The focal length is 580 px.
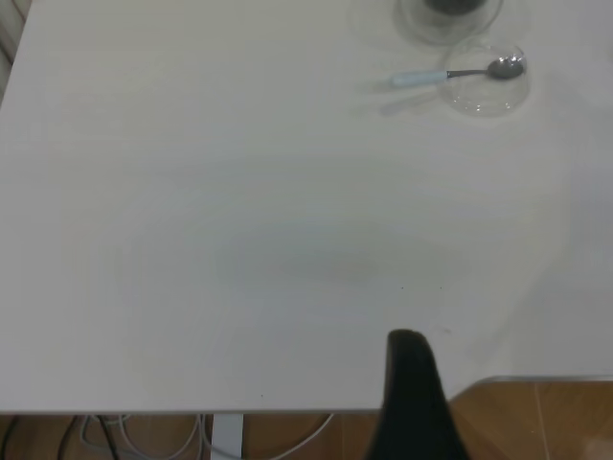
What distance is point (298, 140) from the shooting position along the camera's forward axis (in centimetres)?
54.6

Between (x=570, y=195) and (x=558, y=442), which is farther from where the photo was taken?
(x=558, y=442)

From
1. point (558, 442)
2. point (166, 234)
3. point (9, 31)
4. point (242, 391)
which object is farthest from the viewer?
point (558, 442)

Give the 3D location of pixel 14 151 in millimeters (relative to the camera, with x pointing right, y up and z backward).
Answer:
(-273, 78, -544)

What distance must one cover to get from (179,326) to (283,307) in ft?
0.273

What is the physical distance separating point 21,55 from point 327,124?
0.317 metres

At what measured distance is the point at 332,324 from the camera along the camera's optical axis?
466 millimetres

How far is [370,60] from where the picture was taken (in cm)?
58.5

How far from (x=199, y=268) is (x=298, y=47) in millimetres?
254

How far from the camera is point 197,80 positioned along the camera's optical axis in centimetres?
57.8

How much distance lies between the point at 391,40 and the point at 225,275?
29.6 cm

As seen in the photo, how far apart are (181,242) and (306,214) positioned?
0.109 metres

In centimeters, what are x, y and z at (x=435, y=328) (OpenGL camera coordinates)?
(9.6, -7.2, -46.3)

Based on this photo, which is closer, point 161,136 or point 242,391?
point 242,391

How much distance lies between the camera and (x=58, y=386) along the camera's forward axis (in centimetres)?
44.8

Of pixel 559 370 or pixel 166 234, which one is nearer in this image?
pixel 559 370

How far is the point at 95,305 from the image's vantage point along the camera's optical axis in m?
0.477

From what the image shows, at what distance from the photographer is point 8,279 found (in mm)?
488

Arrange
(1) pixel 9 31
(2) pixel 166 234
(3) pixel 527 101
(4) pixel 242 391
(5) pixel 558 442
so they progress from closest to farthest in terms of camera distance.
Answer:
1. (4) pixel 242 391
2. (2) pixel 166 234
3. (3) pixel 527 101
4. (1) pixel 9 31
5. (5) pixel 558 442

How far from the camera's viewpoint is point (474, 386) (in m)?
0.443

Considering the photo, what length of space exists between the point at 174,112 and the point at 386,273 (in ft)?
0.837

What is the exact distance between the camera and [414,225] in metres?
0.504

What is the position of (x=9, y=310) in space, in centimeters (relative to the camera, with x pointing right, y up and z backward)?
(-24.4, -6.0, -47.6)
